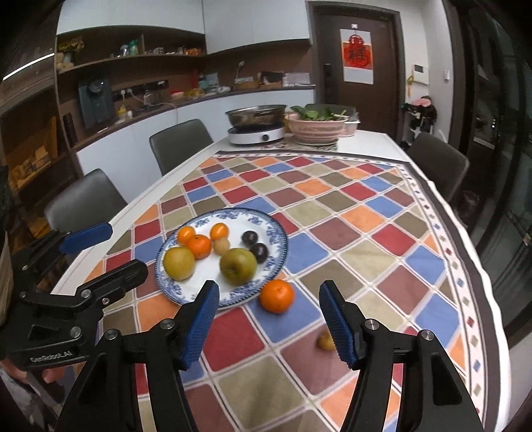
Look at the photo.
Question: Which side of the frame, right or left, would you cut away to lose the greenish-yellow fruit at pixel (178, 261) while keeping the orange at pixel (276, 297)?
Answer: Left.

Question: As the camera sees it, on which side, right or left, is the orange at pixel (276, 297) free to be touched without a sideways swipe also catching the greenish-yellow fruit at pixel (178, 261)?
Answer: Right.

